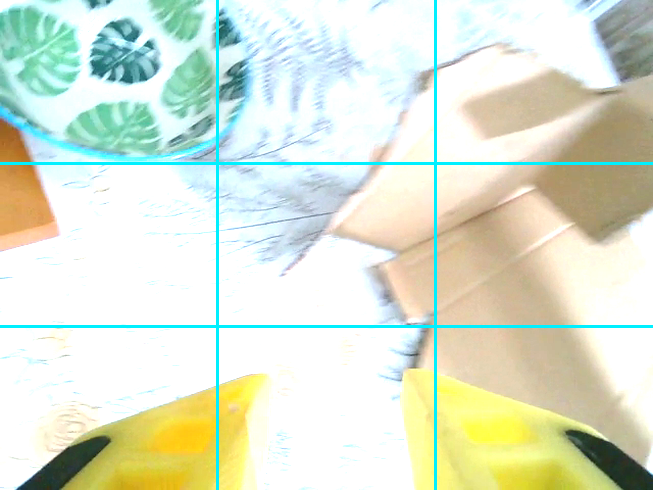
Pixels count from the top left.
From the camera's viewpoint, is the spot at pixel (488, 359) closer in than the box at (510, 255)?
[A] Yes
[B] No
A
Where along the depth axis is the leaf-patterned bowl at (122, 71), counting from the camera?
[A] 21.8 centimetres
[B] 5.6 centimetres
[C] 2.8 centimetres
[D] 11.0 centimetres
A
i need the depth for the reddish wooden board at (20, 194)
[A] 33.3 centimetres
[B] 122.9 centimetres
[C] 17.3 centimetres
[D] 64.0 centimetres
C
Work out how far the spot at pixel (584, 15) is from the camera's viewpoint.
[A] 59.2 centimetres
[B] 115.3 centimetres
A
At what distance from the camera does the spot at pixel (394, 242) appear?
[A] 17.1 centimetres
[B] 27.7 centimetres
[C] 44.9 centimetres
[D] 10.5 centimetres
B
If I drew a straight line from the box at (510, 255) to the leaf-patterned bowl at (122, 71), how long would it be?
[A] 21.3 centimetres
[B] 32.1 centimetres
B
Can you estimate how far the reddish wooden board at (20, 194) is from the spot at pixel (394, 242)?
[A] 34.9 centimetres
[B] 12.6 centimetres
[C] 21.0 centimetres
C
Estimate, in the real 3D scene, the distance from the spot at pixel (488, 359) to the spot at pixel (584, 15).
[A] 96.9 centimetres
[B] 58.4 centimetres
B
